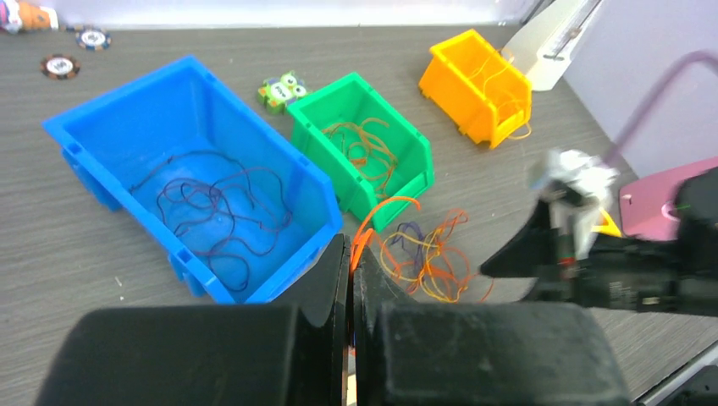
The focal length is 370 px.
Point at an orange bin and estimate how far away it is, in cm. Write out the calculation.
Position in the image: (470, 102)
Opposite edges: (435, 45), (517, 128)
Size in the image = sqrt((517 - 435)^2 + (128 - 45)^2) = 117 px
True size: about 19.2 cm
Distance = focal length * true size / size in the image = 370 * 19.2 / 117 = 60.7 cm
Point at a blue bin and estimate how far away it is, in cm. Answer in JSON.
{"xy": [118, 106], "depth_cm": 34.1}
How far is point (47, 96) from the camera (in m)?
0.44
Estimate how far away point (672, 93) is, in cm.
66.3
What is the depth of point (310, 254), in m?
0.38
